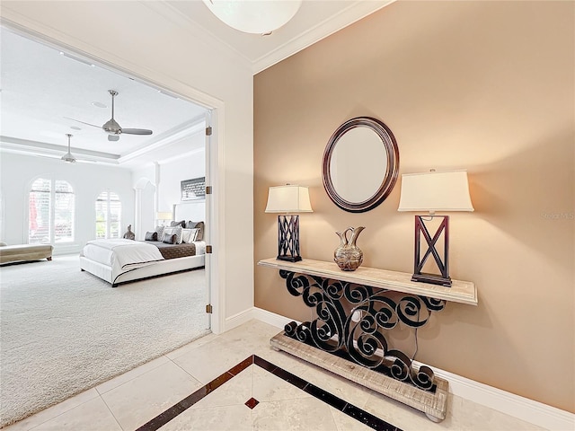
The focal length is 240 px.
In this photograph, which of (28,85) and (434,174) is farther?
(28,85)

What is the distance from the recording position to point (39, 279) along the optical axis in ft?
15.1

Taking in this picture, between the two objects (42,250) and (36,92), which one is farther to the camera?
(42,250)

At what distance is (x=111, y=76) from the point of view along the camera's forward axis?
3367mm

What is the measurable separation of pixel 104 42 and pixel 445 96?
2461mm

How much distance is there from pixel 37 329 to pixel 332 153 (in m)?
3.62

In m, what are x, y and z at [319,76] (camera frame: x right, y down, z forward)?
(0.31, -1.34, 2.35)

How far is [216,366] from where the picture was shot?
6.48 feet

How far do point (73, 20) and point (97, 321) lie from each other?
2916 mm

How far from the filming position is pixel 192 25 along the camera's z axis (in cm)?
224

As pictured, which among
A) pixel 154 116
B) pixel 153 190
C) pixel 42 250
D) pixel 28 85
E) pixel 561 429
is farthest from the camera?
pixel 153 190

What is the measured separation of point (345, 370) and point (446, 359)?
2.31 feet

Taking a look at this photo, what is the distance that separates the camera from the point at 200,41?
2365 mm

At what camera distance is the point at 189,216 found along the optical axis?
22.1 feet

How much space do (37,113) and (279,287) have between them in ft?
18.8

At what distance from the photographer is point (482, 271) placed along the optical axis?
62.7 inches

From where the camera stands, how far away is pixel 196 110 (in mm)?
4555

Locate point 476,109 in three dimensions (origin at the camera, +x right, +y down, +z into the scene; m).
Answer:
(1.24, -0.70, 1.60)

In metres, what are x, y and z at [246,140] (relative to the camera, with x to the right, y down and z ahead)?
(-0.47, -0.86, 2.81)

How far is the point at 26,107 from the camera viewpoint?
436 cm

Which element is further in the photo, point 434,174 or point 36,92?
point 36,92

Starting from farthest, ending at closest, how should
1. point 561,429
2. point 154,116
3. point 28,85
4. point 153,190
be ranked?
point 153,190, point 154,116, point 28,85, point 561,429

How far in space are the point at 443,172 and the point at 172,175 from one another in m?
7.40
